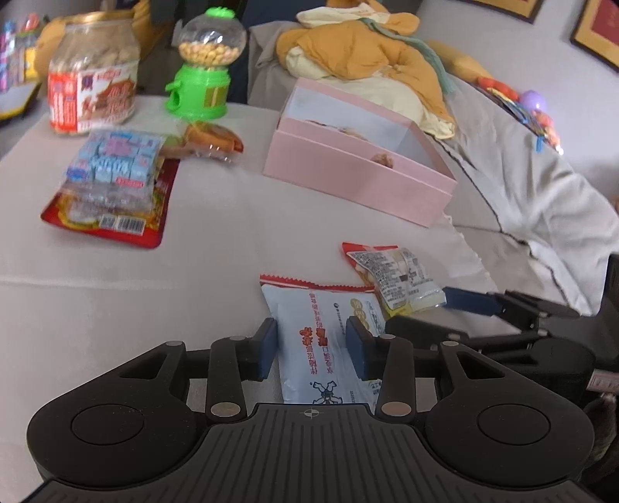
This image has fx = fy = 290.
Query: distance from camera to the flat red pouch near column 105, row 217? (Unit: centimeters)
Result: approx. 16.6 cm
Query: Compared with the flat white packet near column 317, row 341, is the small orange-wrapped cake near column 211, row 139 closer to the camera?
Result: no
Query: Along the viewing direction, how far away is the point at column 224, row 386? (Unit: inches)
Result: approx. 2.7 in
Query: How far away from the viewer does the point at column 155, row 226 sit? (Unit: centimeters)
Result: approx. 18.4 cm
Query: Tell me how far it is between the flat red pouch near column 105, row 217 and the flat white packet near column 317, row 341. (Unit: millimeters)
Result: approx. 167 mm
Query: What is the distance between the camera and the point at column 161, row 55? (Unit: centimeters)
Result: approx. 218.6 cm
